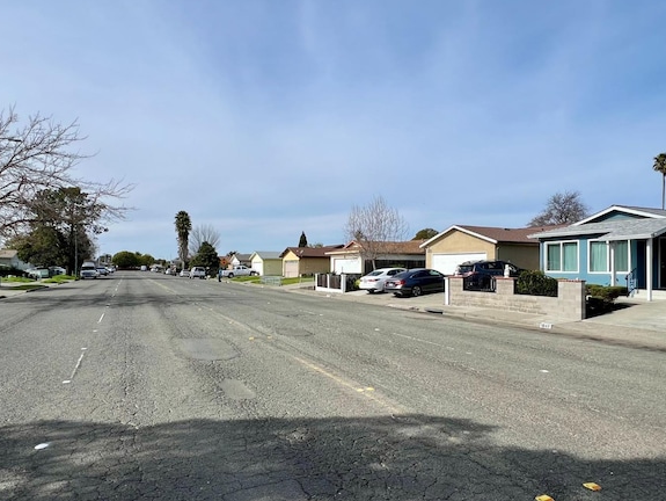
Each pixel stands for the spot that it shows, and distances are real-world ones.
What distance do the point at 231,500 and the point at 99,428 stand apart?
229 centimetres

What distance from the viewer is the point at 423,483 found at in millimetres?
3986

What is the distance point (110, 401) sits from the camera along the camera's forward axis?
20.5 ft

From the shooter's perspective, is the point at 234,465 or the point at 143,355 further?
the point at 143,355

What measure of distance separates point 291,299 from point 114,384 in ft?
64.8

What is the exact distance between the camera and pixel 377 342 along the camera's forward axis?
37.1 ft

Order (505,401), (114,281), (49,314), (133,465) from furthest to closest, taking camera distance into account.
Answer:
(114,281) → (49,314) → (505,401) → (133,465)

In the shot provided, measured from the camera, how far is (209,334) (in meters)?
12.3

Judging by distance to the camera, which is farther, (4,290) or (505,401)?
(4,290)

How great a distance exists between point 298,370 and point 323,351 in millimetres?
1810

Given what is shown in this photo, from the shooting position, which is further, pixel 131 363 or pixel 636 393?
pixel 131 363

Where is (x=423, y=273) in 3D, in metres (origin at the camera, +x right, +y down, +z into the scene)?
(4.93, 1.25, 29.00)

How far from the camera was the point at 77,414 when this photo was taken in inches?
226

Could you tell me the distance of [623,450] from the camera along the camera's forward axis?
15.7ft

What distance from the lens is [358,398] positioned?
6.49 meters

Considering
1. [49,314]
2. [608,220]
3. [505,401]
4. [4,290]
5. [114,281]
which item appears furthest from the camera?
[114,281]

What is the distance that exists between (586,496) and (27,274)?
233ft

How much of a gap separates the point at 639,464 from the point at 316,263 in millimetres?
61731

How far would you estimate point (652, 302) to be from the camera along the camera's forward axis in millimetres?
19287

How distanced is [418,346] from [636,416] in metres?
5.29

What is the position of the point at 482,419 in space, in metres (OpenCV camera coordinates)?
(1.60, 1.81, 5.68)

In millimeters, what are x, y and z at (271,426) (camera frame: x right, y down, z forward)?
(-627, 1793, 5364)

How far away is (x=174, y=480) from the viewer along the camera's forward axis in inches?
158
